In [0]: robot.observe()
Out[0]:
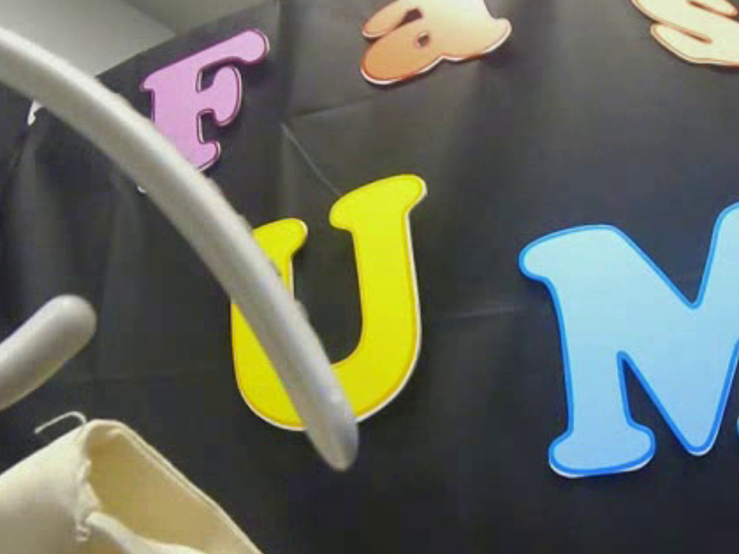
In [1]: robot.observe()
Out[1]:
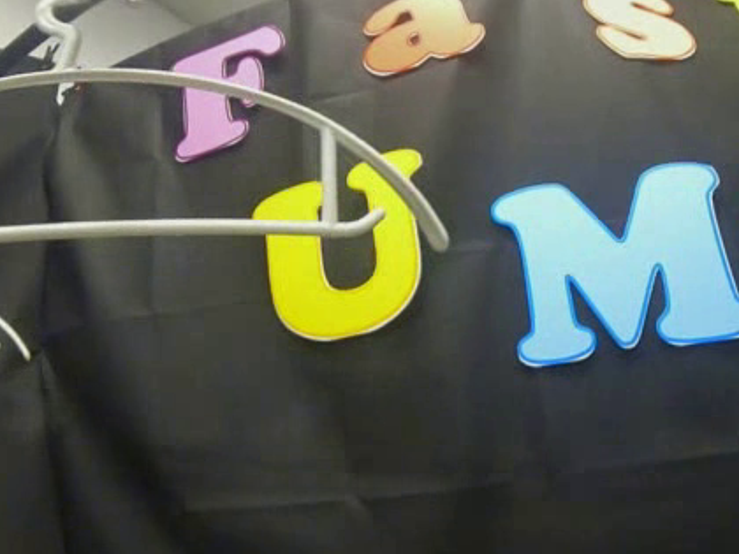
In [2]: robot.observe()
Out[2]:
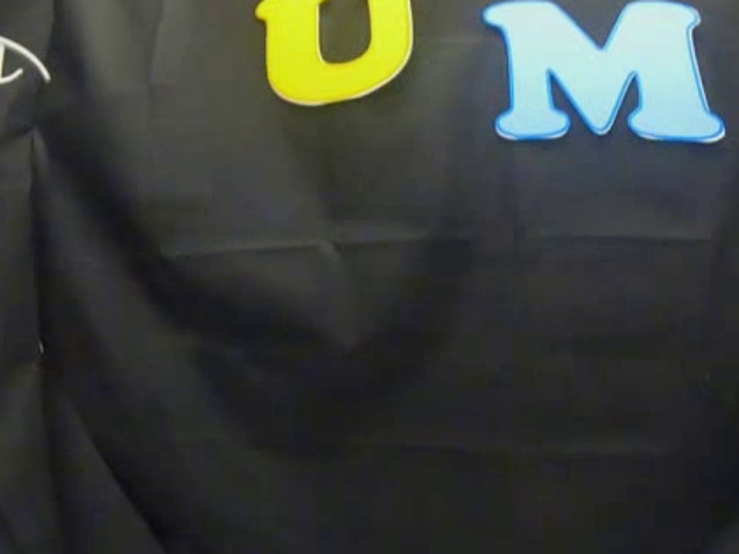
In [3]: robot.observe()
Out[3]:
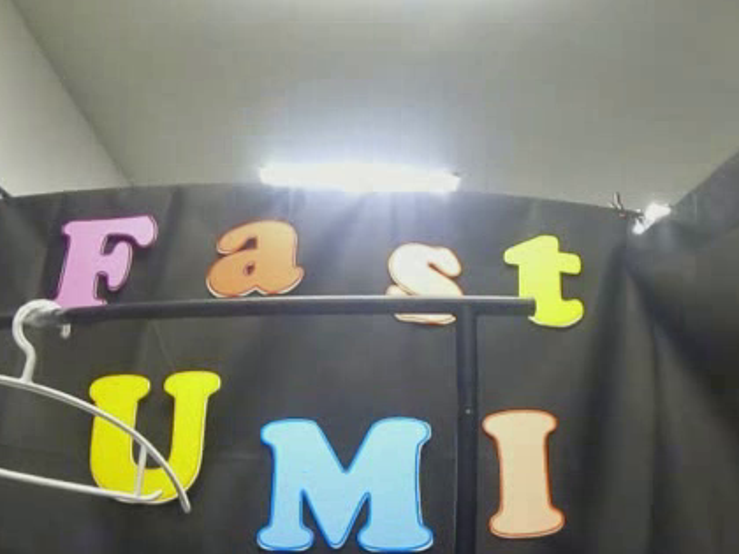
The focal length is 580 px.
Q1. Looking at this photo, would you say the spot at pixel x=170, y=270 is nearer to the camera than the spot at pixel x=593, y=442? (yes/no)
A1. No.

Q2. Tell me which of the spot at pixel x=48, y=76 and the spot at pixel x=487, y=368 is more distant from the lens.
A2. The spot at pixel x=48, y=76.

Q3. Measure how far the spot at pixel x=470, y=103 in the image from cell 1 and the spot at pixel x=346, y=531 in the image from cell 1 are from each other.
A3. Looks like 0.77 m.

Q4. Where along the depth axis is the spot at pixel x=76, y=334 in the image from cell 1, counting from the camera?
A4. Roughly 0.97 m.

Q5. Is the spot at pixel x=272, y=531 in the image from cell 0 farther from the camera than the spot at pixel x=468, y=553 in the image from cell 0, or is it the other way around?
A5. That's the spot at pixel x=272, y=531 in the image from cell 0.

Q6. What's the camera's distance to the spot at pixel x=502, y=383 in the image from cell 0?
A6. Looks like 0.52 m.

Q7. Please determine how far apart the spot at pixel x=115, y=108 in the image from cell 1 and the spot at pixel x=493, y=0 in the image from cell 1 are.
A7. That's roughly 0.82 m.

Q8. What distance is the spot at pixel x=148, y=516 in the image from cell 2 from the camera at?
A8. Close to 0.94 m.

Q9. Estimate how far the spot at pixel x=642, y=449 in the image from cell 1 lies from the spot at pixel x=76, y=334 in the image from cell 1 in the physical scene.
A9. roughly 0.99 m

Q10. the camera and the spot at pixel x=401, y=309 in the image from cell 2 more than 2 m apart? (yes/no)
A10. No.

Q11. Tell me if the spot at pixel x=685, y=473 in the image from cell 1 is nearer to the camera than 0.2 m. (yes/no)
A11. No.

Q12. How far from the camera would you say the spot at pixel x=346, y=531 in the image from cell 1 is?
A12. Estimated at 0.71 m.

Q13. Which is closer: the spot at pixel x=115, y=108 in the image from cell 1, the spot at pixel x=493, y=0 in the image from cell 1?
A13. Should be the spot at pixel x=493, y=0 in the image from cell 1.

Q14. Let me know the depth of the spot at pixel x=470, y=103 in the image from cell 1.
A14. Around 0.86 m.

